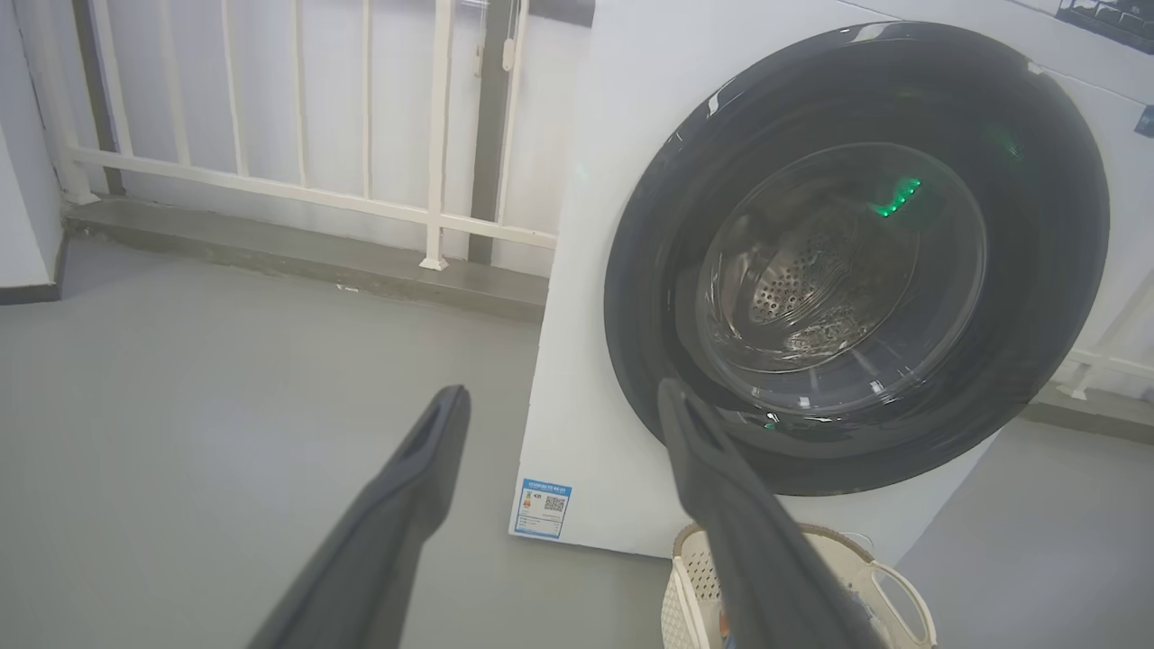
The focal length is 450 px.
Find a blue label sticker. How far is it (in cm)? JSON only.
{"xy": [543, 506], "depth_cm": 60.2}
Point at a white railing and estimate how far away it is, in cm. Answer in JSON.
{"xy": [74, 154], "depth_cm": 114.0}
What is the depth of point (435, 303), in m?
1.23
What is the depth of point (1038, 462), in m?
1.12
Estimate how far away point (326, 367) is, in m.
0.92
